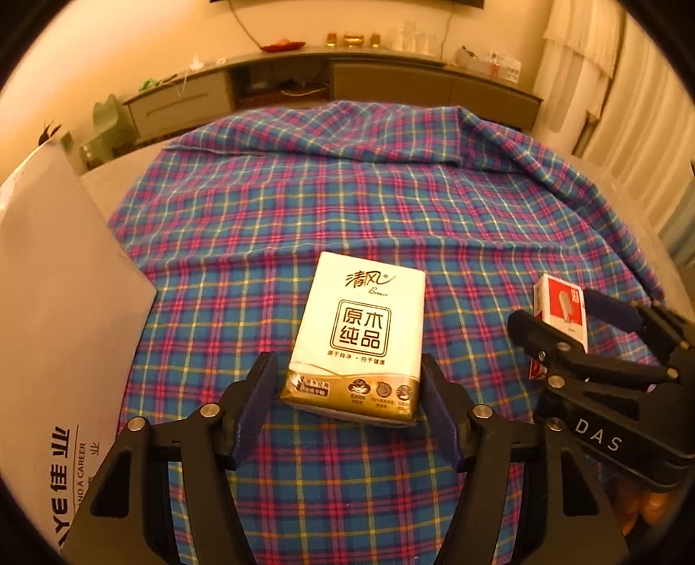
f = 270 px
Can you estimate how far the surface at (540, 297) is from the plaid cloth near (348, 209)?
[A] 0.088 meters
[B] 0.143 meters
B
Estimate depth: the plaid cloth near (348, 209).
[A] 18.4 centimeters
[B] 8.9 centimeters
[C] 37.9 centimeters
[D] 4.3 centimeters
A
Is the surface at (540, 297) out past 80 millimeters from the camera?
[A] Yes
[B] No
A
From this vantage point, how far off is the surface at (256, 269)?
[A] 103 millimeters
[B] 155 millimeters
B
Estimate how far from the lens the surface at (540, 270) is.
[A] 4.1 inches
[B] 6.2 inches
B
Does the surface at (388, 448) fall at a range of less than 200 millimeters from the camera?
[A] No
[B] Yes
B
